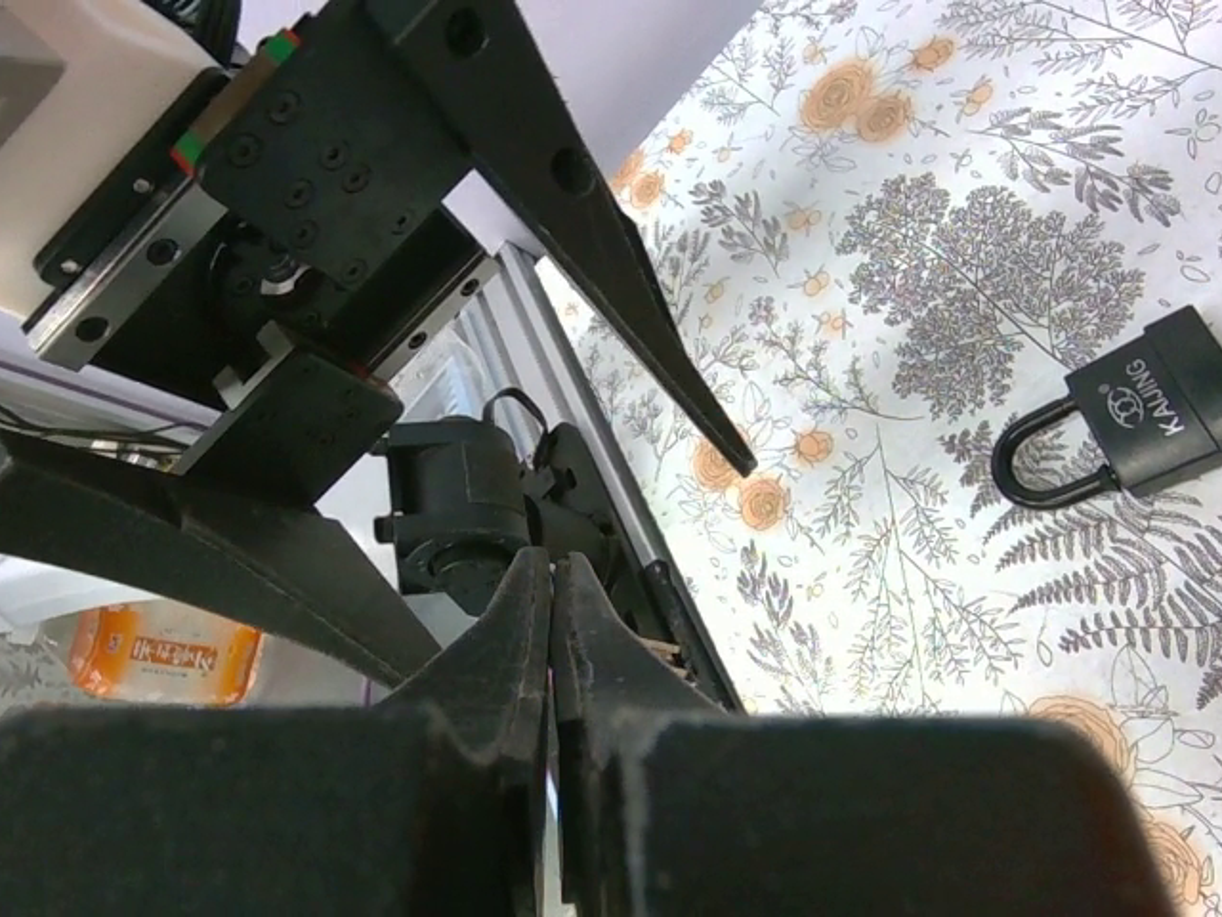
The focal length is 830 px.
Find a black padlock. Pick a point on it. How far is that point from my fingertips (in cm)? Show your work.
Where the fingertips would meet: pixel (555, 569), depth ≈ 14.9 cm
Black padlock: pixel (1161, 396), depth ≈ 29.0 cm
Ahead = object depth − fingertip depth = 29.0 − 14.9 = 14.1 cm
Right of the fingertips ≈ 21.4 cm
Down from the fingertips ≈ -4.4 cm
Total distance = √(ahead² + right² + down²) = √(14.1² + 21.4² + (-4.4)²) = 26.0 cm
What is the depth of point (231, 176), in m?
0.143
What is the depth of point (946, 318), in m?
0.387
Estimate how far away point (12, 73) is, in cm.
10.9
